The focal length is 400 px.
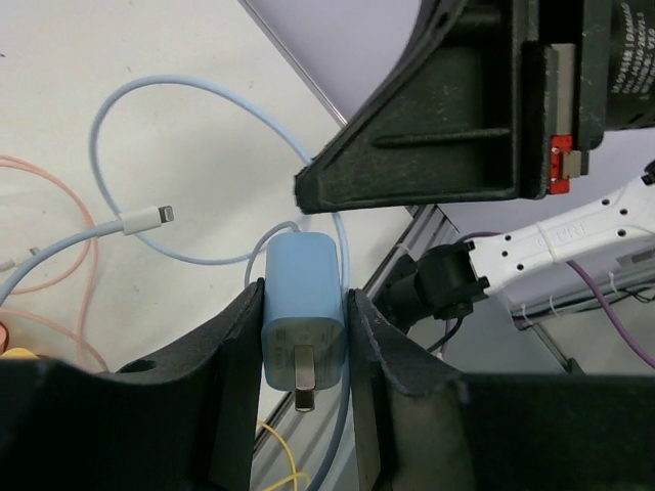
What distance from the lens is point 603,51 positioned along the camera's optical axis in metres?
0.128

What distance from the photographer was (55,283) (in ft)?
1.105

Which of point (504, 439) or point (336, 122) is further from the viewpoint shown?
point (336, 122)

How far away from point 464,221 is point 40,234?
0.683 m

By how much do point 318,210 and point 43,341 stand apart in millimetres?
292

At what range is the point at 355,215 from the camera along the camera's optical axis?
0.626m

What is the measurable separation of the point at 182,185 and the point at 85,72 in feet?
0.537

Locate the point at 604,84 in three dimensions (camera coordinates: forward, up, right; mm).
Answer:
(131, 54, 92)

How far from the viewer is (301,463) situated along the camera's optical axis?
1.322 ft

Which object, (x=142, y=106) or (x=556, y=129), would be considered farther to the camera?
(x=142, y=106)

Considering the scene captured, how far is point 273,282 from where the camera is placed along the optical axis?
133 mm

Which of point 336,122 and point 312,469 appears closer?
point 312,469

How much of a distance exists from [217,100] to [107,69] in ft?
0.449

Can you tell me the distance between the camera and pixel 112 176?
0.409 metres

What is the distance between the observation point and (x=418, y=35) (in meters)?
0.155

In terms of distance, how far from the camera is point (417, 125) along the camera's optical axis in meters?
0.146

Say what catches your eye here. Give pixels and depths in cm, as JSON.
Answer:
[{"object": "light blue plug", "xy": [302, 318], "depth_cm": 12.4}]

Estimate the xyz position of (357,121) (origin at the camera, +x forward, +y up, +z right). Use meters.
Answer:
(0.143, 0.045, 0.011)
